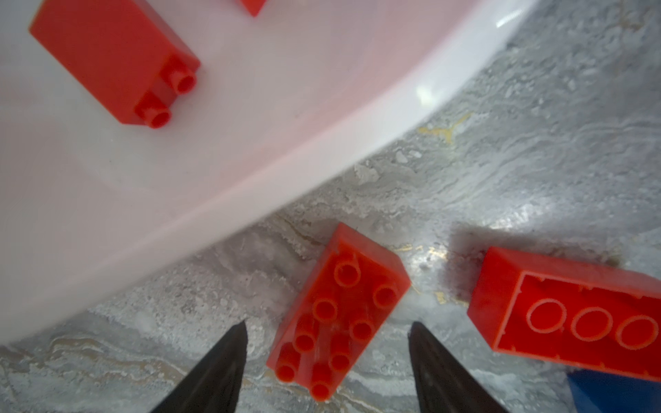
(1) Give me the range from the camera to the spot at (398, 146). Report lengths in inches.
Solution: Approximately 3.7 in.
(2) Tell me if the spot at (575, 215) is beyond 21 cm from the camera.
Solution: No.
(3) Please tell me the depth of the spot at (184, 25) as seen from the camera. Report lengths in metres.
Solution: Approximately 0.087 m.
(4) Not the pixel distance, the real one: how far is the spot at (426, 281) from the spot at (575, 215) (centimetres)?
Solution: Approximately 6.5 cm.
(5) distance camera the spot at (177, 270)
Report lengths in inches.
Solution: Approximately 4.5 in.
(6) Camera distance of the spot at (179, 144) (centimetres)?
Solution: Approximately 9.7 cm.
